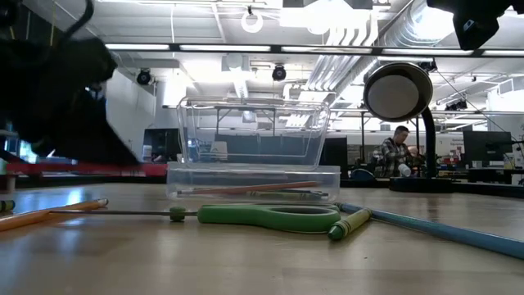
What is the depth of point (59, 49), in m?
0.244
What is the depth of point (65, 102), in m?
0.179
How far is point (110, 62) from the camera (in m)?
0.269
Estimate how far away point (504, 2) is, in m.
0.308
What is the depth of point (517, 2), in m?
0.303
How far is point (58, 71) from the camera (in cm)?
18.0
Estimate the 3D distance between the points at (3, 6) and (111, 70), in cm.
9.6
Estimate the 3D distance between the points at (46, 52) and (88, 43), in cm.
3.6
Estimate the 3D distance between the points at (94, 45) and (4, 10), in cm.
8.4
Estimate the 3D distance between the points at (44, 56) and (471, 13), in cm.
44.2
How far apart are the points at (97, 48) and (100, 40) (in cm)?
1.1
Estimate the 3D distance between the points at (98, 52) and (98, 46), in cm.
0.7
